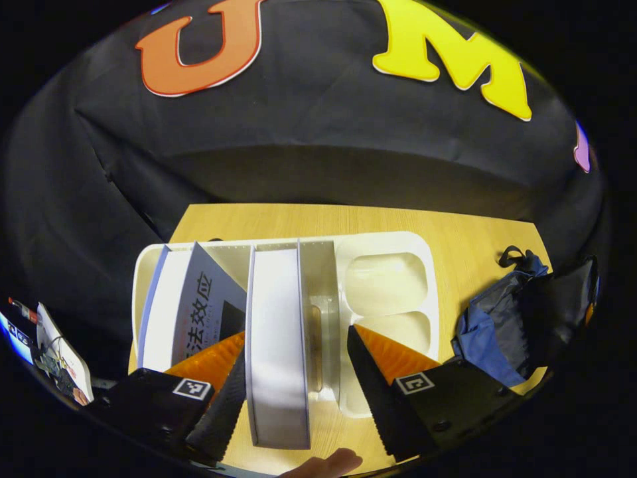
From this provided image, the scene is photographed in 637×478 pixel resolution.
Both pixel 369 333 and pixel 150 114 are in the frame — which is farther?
pixel 150 114

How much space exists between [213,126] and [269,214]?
27.1 centimetres

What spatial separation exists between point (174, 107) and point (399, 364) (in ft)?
1.717

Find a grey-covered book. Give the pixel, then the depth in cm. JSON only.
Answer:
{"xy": [200, 299], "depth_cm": 13.7}

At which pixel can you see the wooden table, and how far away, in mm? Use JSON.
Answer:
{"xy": [472, 229], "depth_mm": 458}

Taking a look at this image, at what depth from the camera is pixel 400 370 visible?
7.8cm

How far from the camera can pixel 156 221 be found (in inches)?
23.32

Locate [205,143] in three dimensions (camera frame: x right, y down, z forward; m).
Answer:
(-0.231, -0.229, 0.350)

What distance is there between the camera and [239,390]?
7.8 centimetres

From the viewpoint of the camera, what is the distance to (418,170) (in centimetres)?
37.3

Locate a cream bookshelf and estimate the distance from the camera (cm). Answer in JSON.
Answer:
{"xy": [386, 245], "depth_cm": 21.1}

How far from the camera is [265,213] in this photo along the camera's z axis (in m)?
0.502

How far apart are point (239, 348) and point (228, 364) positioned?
2.1 centimetres

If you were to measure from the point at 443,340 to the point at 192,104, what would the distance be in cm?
69.7

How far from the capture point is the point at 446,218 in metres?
0.472

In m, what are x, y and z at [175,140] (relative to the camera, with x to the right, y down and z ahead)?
(-0.303, -0.248, 0.330)

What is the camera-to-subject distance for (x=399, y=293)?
20.1cm

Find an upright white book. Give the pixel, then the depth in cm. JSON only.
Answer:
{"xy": [277, 345], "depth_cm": 10.4}

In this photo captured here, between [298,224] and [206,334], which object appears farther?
[298,224]

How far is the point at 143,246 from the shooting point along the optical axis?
57.6cm

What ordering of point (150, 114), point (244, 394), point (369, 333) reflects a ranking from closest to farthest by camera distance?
point (244, 394) → point (369, 333) → point (150, 114)
